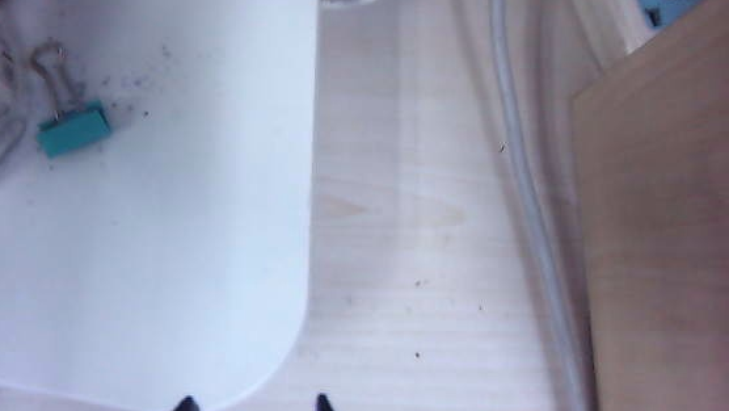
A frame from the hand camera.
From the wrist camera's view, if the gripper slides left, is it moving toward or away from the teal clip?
Toward.

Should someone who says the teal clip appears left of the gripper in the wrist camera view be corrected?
No.

